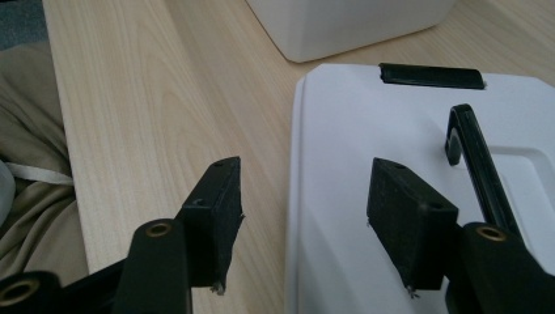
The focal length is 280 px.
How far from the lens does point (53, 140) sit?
0.932ft

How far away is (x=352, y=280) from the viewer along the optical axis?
0.127m

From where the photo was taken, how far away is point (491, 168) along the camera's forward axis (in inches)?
4.06

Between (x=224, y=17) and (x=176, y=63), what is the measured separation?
0.216 ft

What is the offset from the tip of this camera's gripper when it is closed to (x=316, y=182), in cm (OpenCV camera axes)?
(1.2, 0.5, 3.7)

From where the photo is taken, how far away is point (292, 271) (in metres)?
0.137

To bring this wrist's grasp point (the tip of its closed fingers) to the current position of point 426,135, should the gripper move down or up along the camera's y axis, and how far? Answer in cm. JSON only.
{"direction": "up", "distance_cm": 2.1}

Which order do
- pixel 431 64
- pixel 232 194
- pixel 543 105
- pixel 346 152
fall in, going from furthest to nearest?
pixel 431 64 > pixel 543 105 > pixel 346 152 > pixel 232 194

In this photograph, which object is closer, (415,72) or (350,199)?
(350,199)

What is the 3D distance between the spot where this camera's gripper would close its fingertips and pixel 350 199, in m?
0.046

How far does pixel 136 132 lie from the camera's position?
19.0 cm

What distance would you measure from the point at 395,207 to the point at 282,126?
124mm

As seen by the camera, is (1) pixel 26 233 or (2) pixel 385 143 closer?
(2) pixel 385 143

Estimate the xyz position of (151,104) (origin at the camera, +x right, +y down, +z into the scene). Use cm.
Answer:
(-8.9, -3.8, 20.2)

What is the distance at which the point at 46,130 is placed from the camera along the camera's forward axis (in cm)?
28.5

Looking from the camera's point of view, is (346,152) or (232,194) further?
(346,152)

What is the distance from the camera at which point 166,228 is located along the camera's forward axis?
6.8 cm

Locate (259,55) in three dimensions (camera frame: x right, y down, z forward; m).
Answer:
(-0.013, -0.082, 0.229)

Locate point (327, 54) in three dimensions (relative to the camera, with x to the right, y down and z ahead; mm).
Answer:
(40, -81, 222)

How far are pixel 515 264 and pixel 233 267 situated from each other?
12.5 centimetres

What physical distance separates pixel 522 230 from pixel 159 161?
209 mm

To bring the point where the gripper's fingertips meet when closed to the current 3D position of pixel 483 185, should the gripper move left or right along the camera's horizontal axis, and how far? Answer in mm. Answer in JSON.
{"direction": "right", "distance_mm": 61}

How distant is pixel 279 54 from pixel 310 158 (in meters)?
0.113

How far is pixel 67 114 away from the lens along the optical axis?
0.638 feet

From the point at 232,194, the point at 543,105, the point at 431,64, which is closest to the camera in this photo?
the point at 232,194

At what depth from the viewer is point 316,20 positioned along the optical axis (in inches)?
7.40

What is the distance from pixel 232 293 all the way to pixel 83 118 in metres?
0.154
